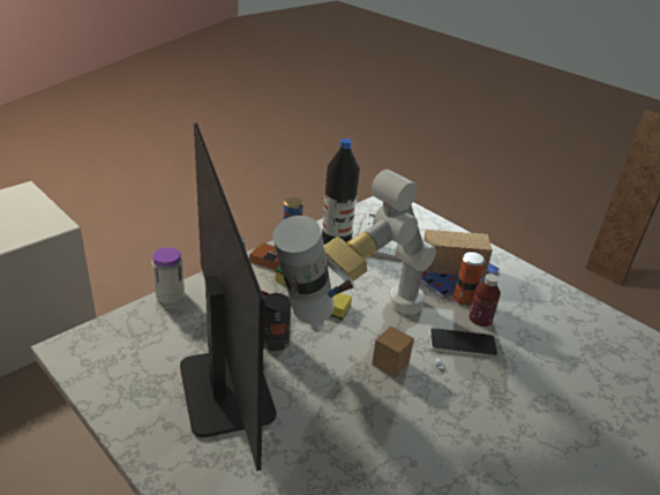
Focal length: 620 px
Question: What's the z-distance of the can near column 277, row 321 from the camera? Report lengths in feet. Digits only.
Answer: 4.4

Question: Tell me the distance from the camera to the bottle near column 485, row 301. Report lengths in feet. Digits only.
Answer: 4.9

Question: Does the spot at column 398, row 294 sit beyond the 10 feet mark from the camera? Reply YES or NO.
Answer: NO.

